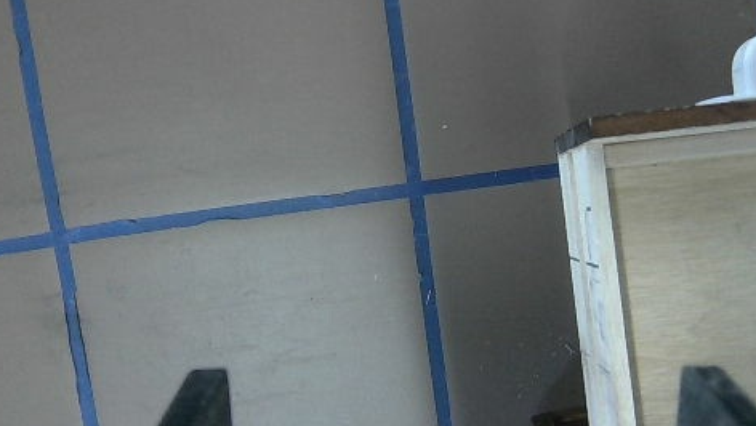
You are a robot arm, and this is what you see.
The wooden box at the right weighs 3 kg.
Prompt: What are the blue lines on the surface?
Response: Strips of blue tape

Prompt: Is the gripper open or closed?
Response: The gripper is open, with its two fingers far apart.

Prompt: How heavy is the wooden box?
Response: 3 kg

Prompt: Is the drawer at (587, 290) on the gripper's right or left side?
Response: Right.

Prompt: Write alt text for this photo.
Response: A wrist camera looks down at a brown surface marked with a blue tape grid, with a wooden drawer or box at the right.

